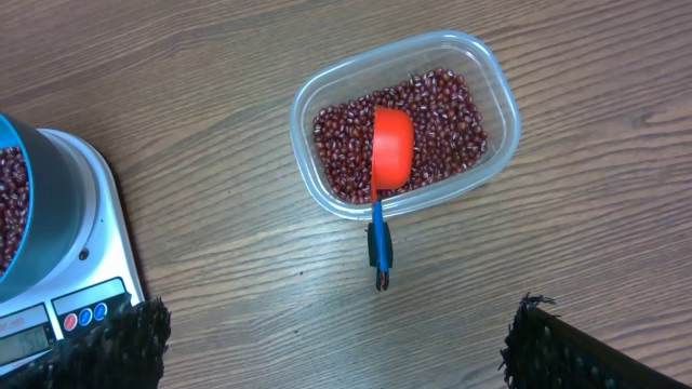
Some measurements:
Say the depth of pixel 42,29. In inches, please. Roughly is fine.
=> I'd estimate 14 inches.
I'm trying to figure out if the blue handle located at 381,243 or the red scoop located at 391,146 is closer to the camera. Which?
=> The blue handle is nearer the lens.
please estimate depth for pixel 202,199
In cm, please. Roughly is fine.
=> It's 33 centimetres away.
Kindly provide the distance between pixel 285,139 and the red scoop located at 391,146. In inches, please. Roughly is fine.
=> Estimated: 5 inches.
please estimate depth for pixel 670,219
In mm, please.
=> 300 millimetres, roughly.
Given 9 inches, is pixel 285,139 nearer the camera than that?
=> No.
